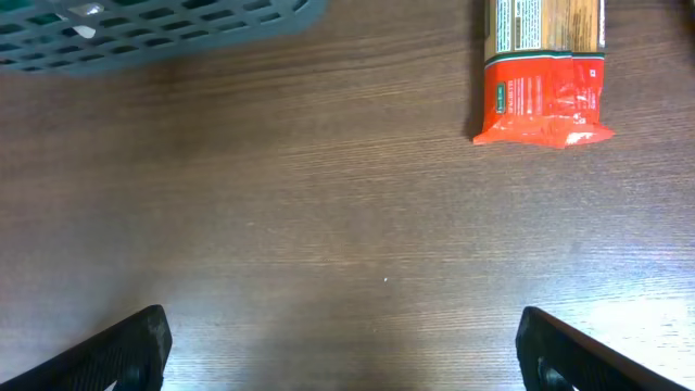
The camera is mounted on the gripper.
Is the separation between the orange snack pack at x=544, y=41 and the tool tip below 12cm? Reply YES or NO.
NO
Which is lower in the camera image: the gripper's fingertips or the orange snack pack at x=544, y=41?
the gripper's fingertips
